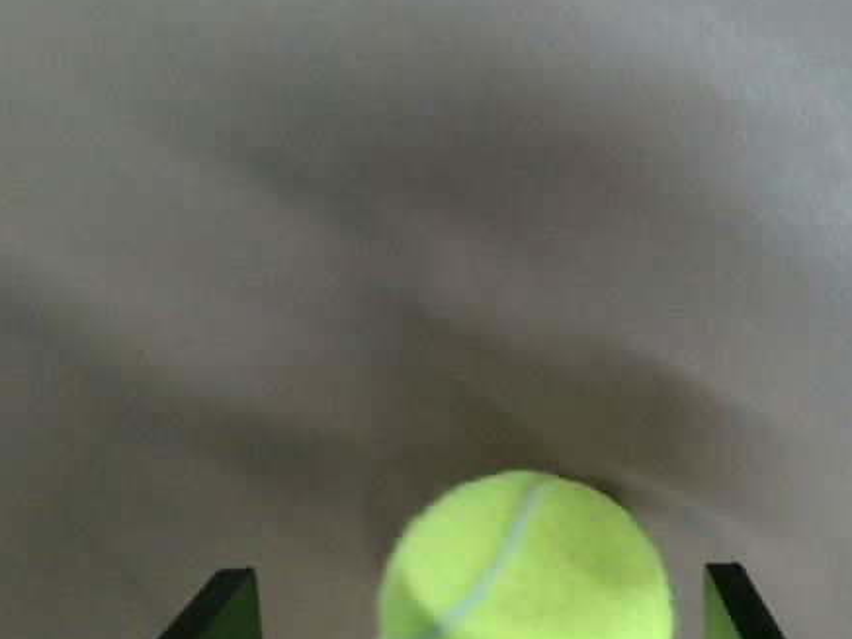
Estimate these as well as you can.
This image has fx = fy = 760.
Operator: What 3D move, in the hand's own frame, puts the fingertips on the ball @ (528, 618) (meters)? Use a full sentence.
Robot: Seen from the gripper's frame, the fingertips reach the ball @ (528, 618) by moving 0.010 m right, 0.004 m down and 0.009 m back.
